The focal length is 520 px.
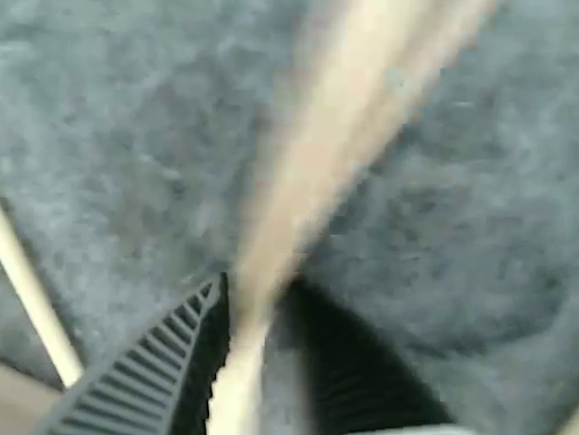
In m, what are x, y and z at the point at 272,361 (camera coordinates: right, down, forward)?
(-0.004, 0.036, 0.128)

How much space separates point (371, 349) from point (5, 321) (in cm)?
10.5

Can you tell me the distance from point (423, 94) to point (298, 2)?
1.27 inches

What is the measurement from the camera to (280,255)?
0.126 m

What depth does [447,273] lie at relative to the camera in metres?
0.120

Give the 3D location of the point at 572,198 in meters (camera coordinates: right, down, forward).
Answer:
(0.059, -0.004, 0.111)

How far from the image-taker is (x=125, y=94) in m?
0.121

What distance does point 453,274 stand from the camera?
11.9 centimetres

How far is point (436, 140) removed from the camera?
112 millimetres

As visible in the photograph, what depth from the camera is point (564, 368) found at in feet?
0.401

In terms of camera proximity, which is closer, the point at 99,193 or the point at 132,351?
the point at 132,351

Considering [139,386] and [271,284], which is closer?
[139,386]

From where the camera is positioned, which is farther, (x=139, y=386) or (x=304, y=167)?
(x=304, y=167)

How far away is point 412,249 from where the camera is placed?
0.391 feet

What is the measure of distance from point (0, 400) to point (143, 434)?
9.1 cm

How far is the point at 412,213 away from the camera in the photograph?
0.118 meters

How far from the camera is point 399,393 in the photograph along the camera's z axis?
89 millimetres

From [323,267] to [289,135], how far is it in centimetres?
3.2

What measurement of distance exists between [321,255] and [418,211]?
2.4 centimetres

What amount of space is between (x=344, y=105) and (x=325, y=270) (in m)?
0.038

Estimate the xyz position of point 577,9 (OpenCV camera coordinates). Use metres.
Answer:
(0.054, -0.039, 0.100)
